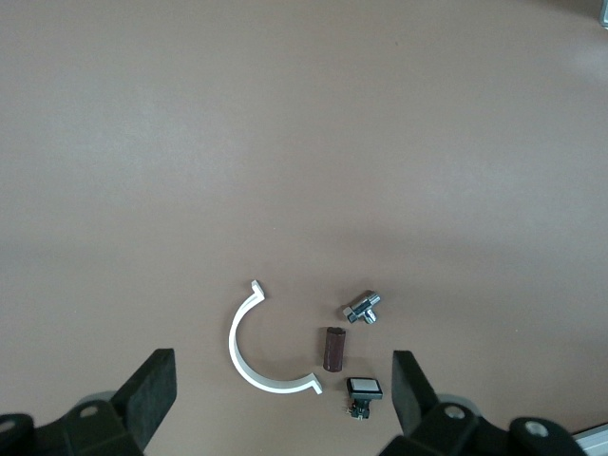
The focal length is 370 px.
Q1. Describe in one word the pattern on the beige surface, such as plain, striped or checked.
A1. Plain

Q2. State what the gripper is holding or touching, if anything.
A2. The gripper isn't holding or touching any of the objects.

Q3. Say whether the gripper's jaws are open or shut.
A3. Wide open

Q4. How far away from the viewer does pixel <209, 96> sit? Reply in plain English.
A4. 51.5 cm, roughly.

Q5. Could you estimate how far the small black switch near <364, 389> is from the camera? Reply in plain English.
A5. The depth is 56.0 cm.

